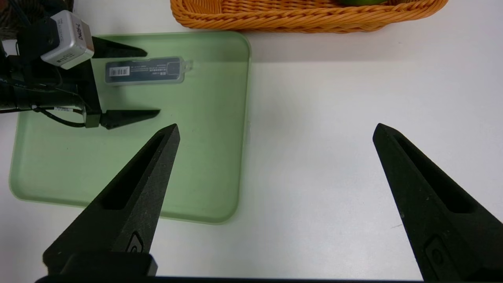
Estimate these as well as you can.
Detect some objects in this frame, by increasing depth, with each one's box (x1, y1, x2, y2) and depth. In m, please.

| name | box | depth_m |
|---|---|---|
| small gray plastic case | [105, 57, 192, 86] | 0.367 |
| green plastic tray | [10, 32, 250, 224] | 0.404 |

